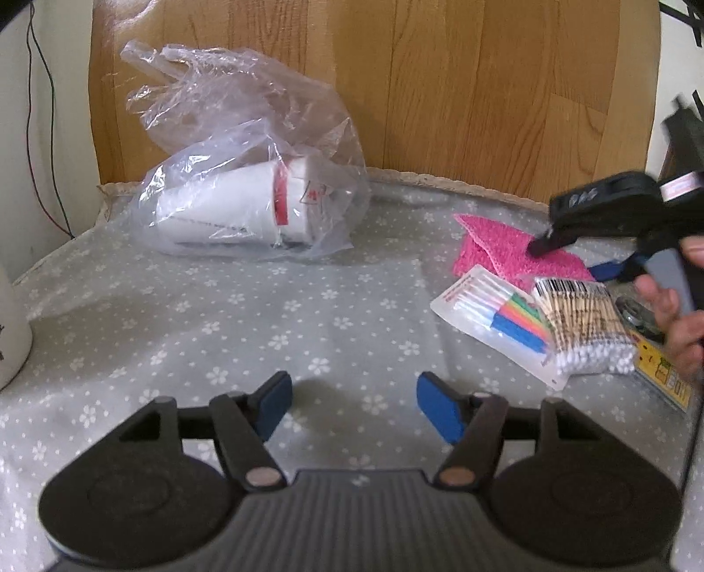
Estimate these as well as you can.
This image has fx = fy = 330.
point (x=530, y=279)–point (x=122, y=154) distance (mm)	490
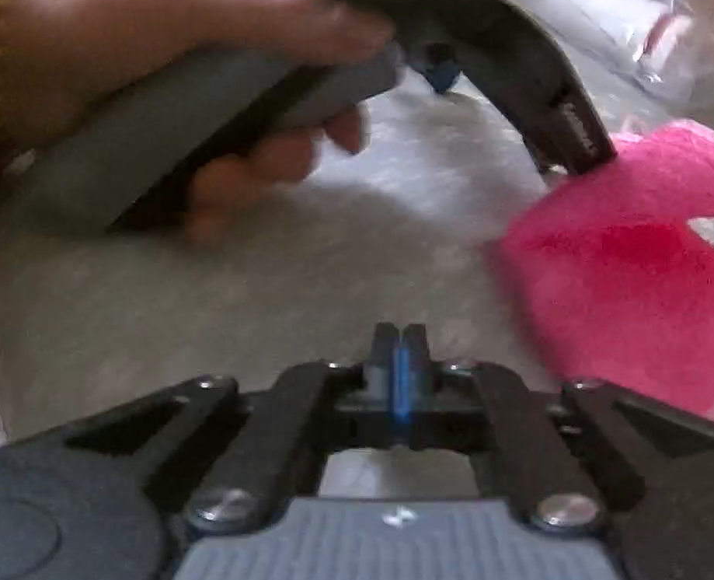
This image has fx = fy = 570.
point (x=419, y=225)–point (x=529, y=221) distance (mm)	42
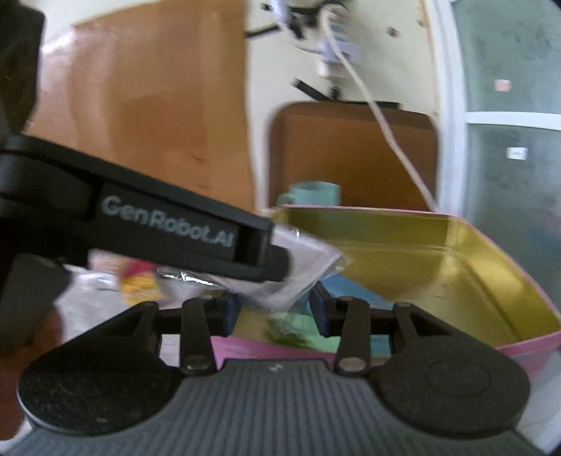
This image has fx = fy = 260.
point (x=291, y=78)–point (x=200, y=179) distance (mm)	264
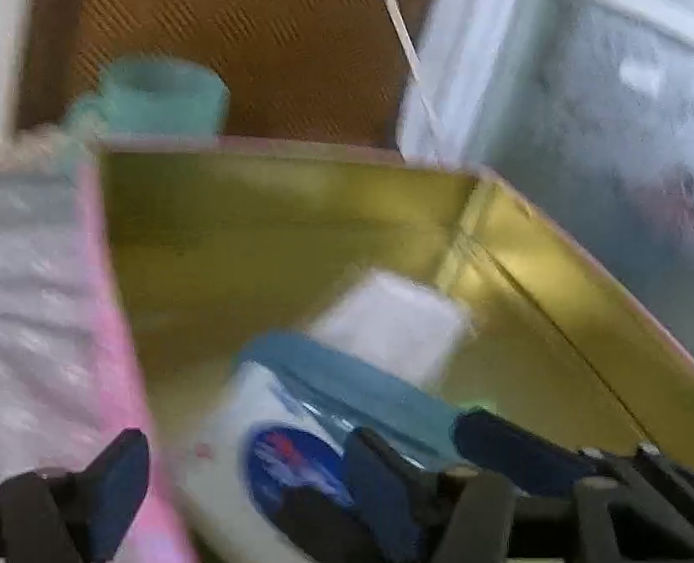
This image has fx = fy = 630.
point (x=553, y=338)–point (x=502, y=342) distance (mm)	41
